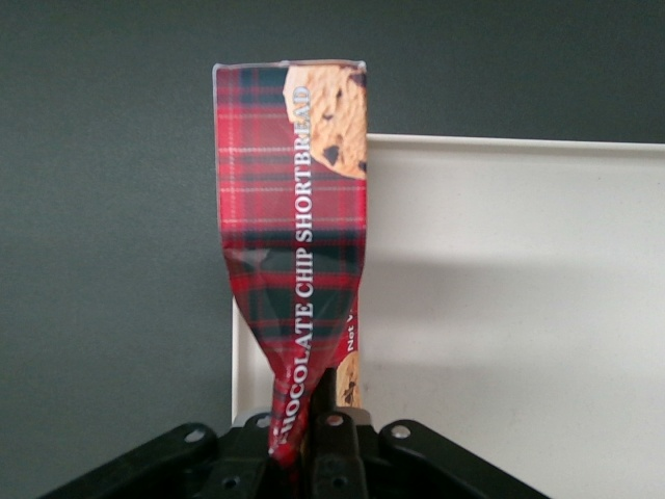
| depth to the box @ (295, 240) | 4.1in |
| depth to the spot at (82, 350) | 8.6in |
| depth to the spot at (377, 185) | 8.5in |
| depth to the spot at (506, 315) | 8.5in |
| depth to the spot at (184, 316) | 8.5in |
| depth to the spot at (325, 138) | 4.0in |
